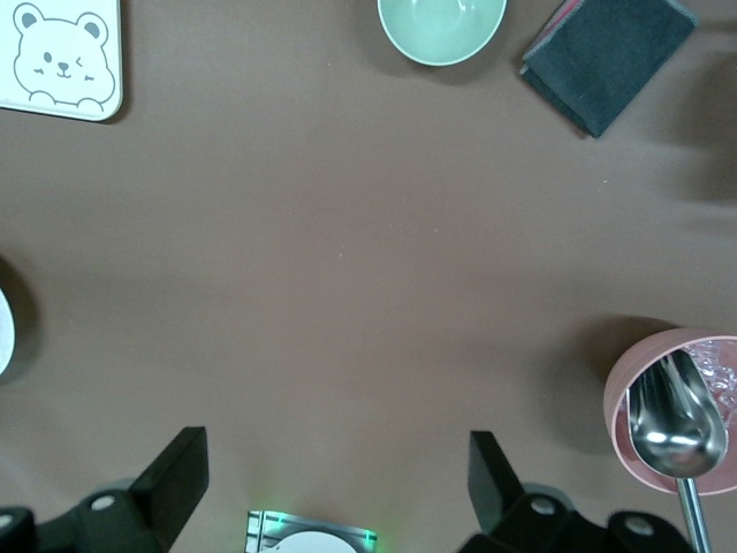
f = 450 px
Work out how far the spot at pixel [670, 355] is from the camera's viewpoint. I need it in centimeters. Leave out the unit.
50.2

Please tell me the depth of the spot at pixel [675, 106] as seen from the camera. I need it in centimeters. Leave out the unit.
47.3

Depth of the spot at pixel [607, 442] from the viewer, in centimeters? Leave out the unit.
59.5

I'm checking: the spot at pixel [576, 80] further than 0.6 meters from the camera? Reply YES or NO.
NO

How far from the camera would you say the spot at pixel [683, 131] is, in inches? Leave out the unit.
18.9

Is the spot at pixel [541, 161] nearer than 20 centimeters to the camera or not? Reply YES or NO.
NO

